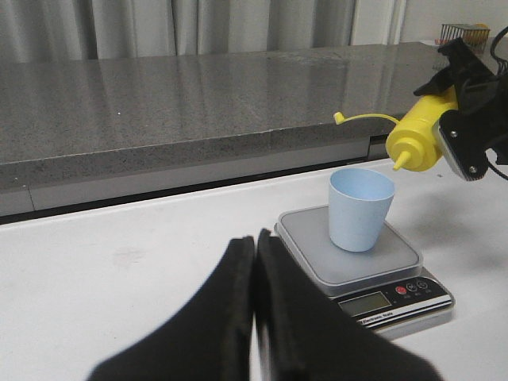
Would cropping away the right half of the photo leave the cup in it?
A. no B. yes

A.

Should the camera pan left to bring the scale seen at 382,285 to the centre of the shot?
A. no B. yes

A.

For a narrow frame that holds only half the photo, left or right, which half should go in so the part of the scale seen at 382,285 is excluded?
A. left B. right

A.

